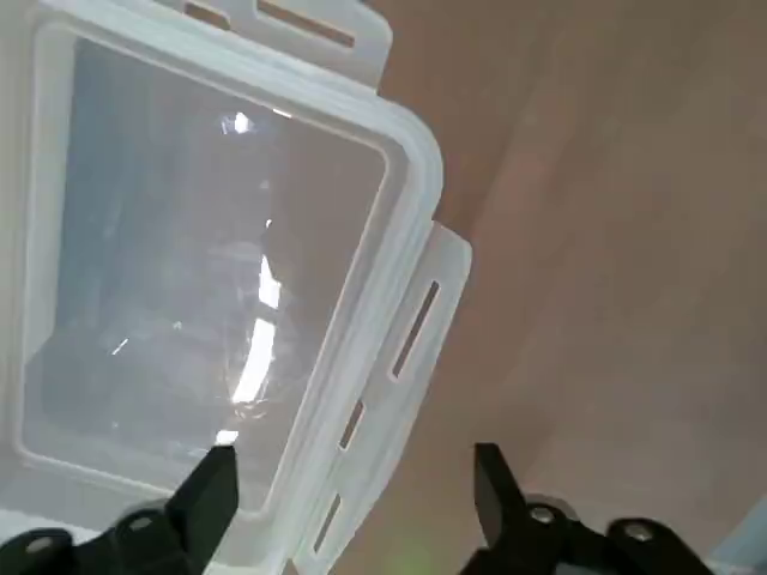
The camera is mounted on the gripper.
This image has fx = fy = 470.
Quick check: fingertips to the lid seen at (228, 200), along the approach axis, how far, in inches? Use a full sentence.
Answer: Looking down the gripper's axis, the fingertips are behind the lid seen at (228, 200) by 4.4 inches.
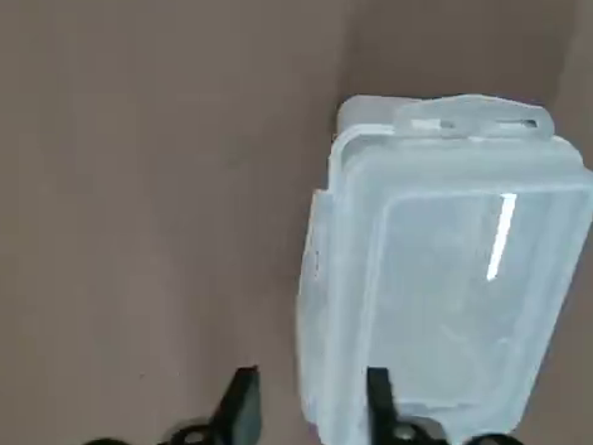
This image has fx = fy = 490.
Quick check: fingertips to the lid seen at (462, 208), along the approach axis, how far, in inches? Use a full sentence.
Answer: Looking down the gripper's axis, the fingertips are behind the lid seen at (462, 208) by 9.2 inches.
